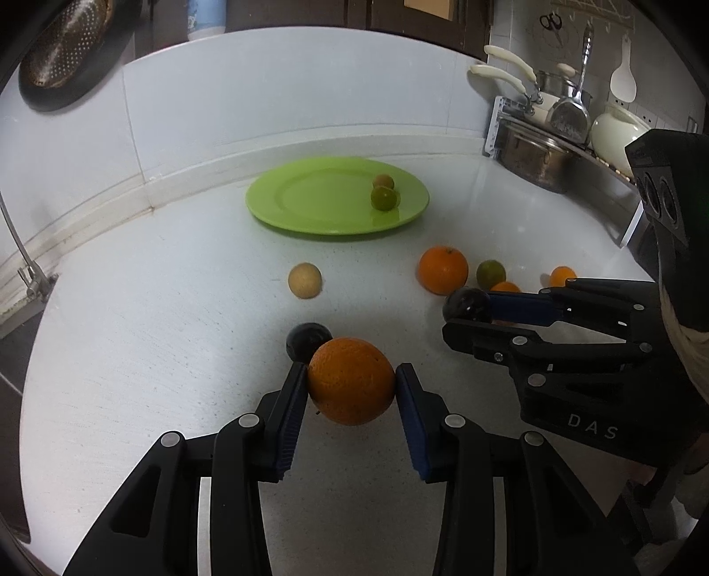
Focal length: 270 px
Question: Where along the depth axis is point <185, 101>, counting from the camera? Measure in mm.
Answer: 249 millimeters

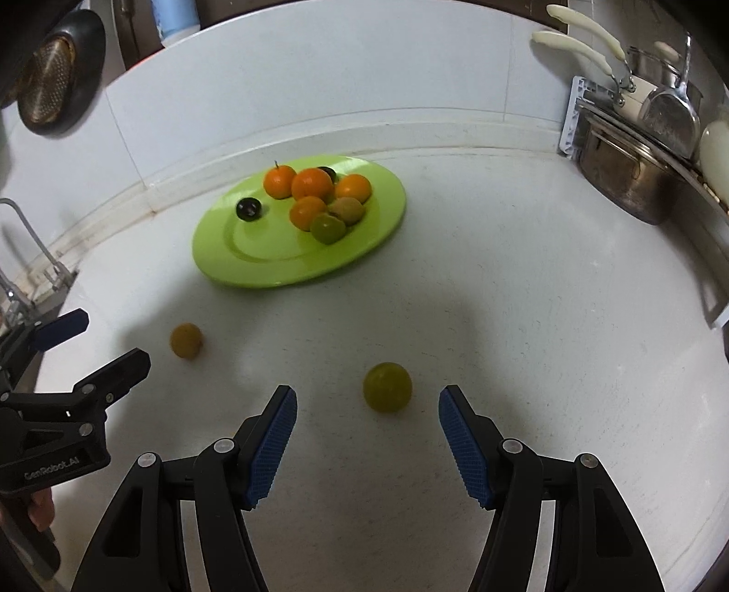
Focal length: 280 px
Question: Where along the depth axis is point <451, 127>, counting from the camera? Measure in mm.
Answer: 348 millimeters

